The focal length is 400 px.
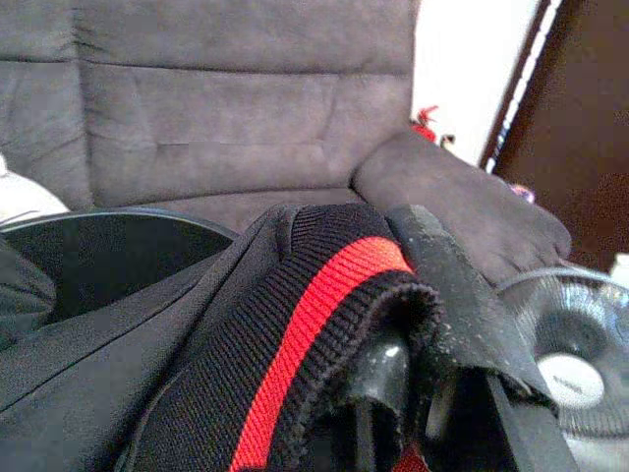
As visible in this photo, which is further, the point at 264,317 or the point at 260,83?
the point at 260,83

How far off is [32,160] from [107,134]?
0.16m

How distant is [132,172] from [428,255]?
969 mm

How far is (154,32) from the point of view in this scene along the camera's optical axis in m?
0.89

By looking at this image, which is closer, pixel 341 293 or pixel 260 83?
pixel 341 293

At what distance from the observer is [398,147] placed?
1104 millimetres

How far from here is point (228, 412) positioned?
2.46 inches

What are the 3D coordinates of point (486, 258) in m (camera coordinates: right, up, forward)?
(0.351, -0.055, 0.820)

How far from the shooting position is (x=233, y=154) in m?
0.99

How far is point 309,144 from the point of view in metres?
1.05

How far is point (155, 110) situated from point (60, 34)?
235 millimetres

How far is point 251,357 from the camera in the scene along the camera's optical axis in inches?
2.52

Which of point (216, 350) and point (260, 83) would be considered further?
point (260, 83)

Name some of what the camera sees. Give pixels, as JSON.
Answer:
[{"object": "red-striped ribbed hem", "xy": [315, 314]}]

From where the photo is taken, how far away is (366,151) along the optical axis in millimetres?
1122

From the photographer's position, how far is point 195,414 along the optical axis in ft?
0.22

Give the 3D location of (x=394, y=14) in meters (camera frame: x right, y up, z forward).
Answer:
(0.212, 0.589, 1.080)
